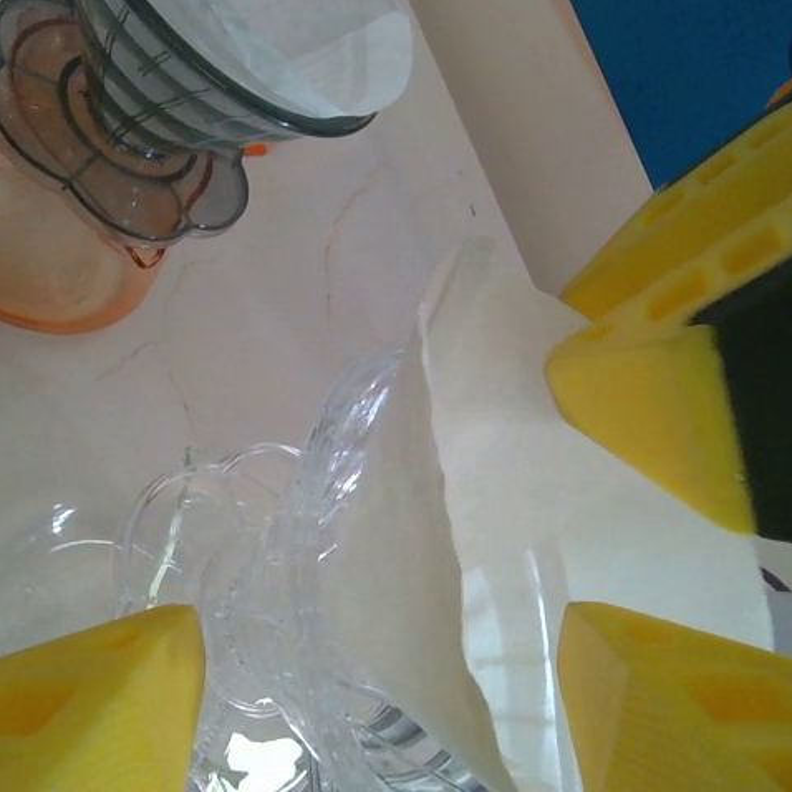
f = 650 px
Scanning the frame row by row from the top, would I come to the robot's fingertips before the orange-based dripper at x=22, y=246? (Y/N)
N.
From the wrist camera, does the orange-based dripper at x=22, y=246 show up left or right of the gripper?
I'd say left.
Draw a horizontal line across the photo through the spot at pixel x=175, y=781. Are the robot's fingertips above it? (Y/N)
Y.
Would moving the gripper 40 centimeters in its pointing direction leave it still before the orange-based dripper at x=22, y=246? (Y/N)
N
